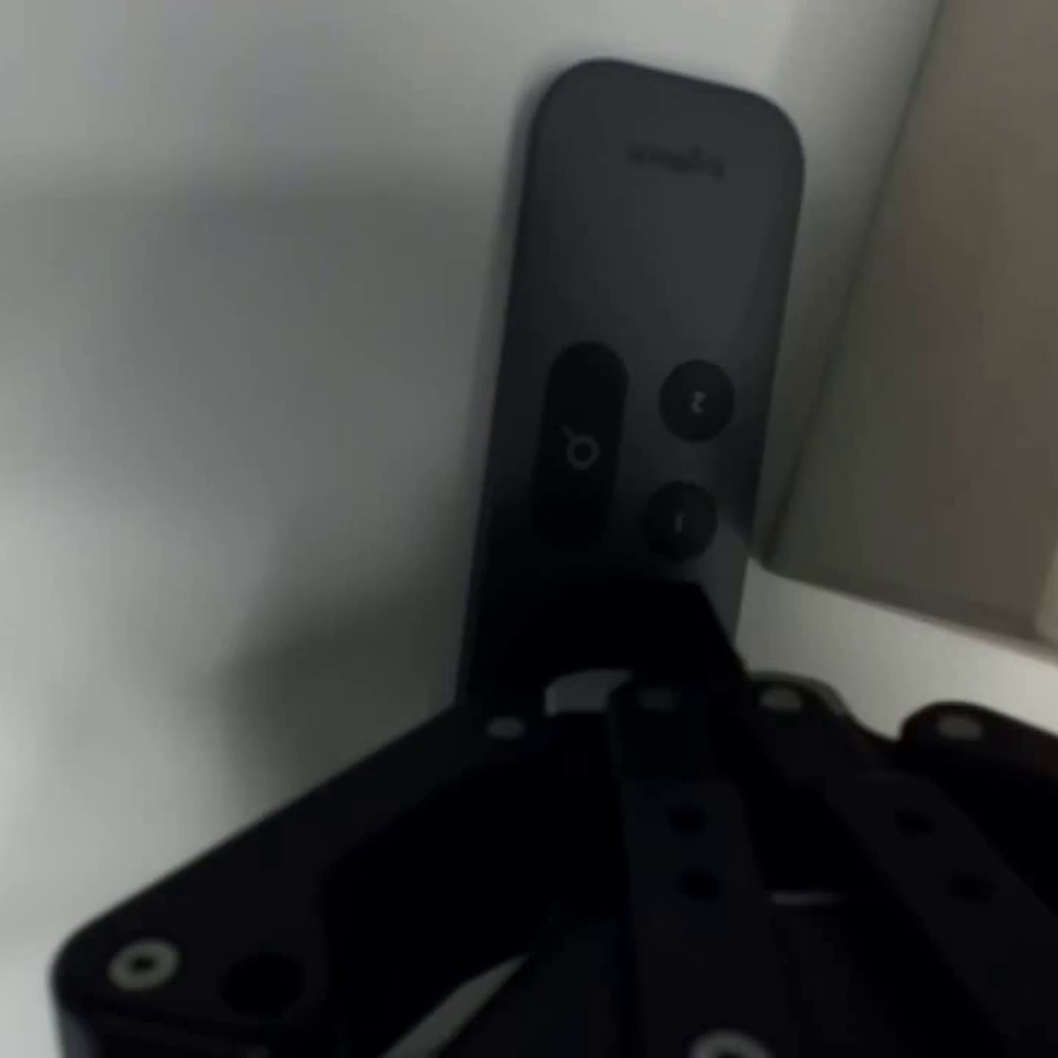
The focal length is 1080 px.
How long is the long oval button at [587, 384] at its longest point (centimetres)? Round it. 3 cm
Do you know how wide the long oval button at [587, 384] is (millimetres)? 13 mm
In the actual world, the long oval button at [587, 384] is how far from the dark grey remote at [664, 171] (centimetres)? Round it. 4 cm
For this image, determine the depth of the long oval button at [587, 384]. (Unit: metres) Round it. 0.17 m
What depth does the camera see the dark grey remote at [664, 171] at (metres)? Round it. 0.17 m
